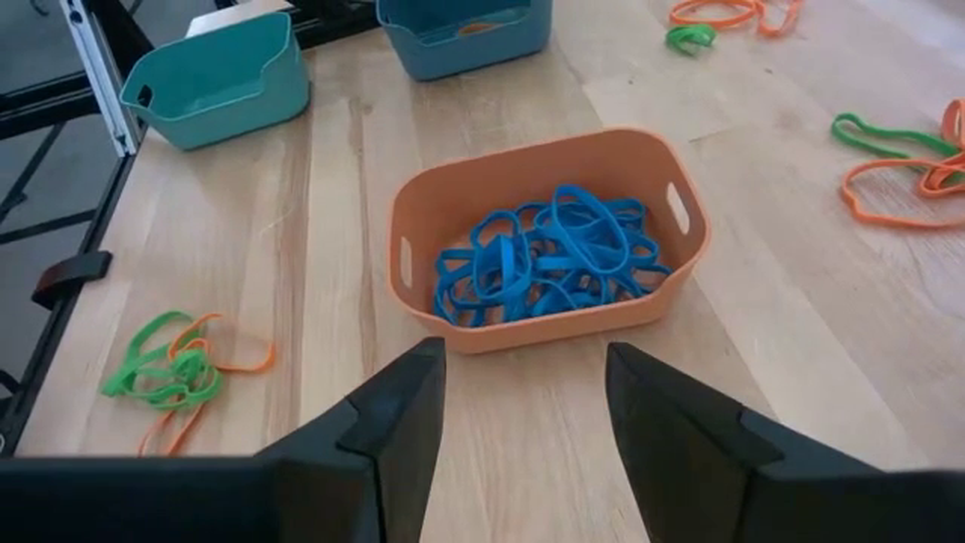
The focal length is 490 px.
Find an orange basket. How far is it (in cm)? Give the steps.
Location: (621, 163)
Edge pixels: (526, 146), (565, 337)
Apparent span = sqrt((565 - 526)^2 + (337 - 146)^2) = 195 px
Physical span ≈ 11.0 cm
Distance = focal length * physical span / apparent span = 490 * 11.0 / 195 = 27.6 cm
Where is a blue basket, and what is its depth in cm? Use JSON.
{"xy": [216, 85], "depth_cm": 49.6}
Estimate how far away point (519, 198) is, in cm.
29.9
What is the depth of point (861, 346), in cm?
23.5
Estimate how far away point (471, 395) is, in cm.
25.9
